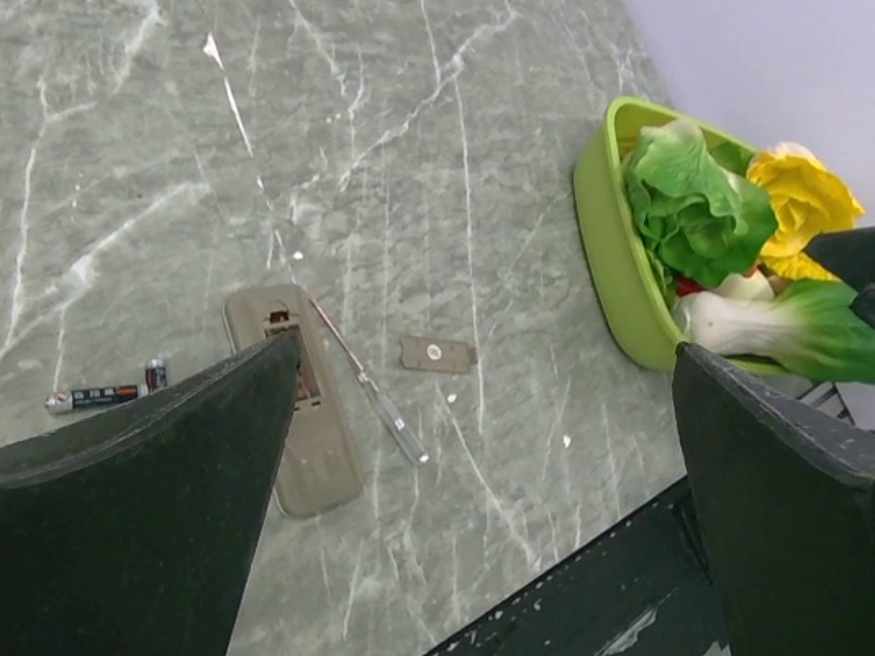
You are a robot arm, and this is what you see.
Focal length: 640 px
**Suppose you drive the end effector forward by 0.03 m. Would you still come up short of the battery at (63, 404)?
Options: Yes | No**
Yes

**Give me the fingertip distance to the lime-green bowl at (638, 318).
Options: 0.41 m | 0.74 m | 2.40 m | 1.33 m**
0.41 m

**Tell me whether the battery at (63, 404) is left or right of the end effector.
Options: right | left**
left

